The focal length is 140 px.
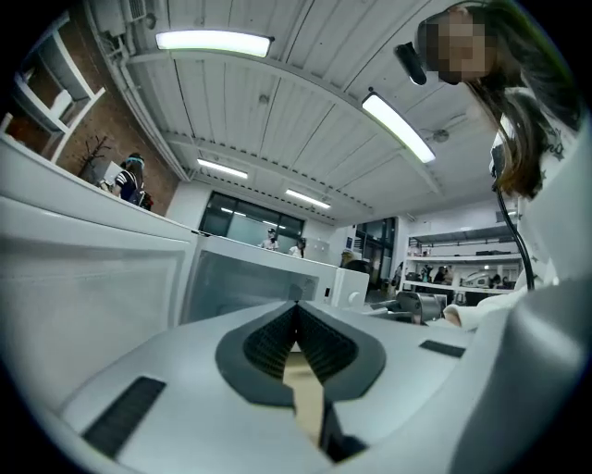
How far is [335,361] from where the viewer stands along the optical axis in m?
0.063

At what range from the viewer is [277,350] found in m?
0.078

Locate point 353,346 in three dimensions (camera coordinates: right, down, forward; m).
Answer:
(0.027, 0.051, 0.053)

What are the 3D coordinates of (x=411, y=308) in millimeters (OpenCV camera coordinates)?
(158, 98, 148)

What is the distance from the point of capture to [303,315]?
9.4 cm

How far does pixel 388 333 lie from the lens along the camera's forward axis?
5.5 centimetres

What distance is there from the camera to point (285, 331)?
90 millimetres

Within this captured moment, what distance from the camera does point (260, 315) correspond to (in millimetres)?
79

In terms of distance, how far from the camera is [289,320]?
3.77 inches

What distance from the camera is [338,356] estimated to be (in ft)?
0.202

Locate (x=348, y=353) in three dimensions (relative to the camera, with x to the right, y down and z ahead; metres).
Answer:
(0.026, 0.057, 0.055)

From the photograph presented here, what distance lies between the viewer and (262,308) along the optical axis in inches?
3.52
